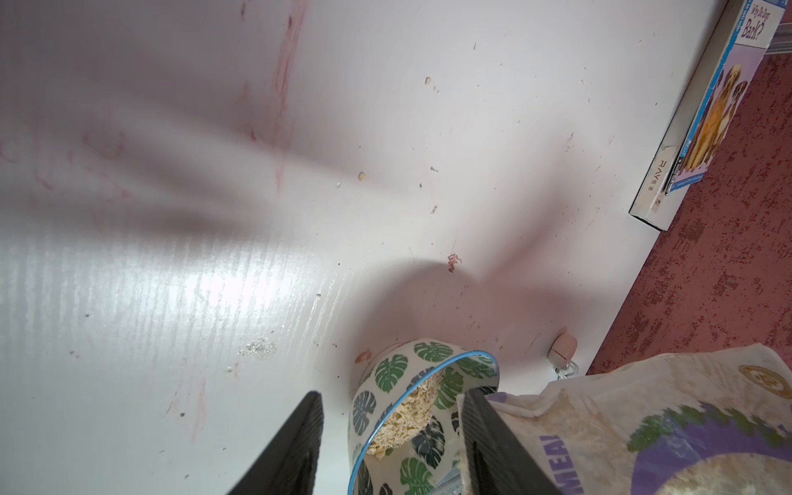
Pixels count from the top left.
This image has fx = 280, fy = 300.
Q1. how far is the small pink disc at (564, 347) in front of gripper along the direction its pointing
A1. around 23.2 cm

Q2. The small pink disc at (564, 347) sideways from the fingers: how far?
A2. right: 24.8 cm

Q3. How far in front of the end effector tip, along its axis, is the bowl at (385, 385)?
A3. around 4.4 cm

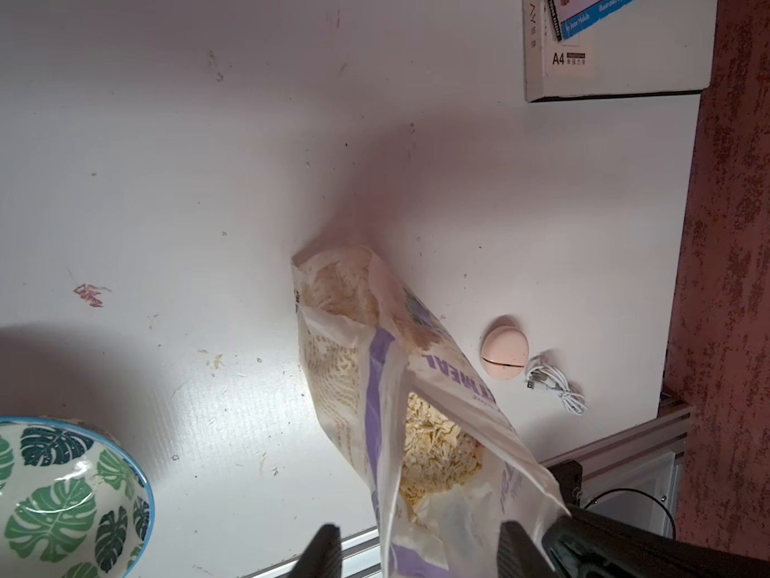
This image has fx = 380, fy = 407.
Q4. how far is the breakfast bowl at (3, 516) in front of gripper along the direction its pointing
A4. around 9.3 cm

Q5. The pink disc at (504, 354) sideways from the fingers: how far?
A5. right: 8.0 cm

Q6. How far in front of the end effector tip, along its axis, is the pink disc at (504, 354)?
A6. around 24.2 cm

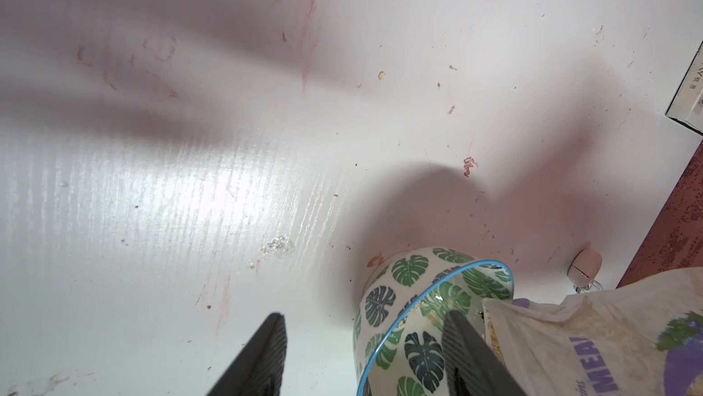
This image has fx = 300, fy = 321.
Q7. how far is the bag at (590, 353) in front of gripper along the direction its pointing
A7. around 3.8 cm

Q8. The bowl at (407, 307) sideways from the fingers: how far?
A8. right: 2.2 cm

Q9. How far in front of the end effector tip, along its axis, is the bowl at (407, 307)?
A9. around 4.1 cm

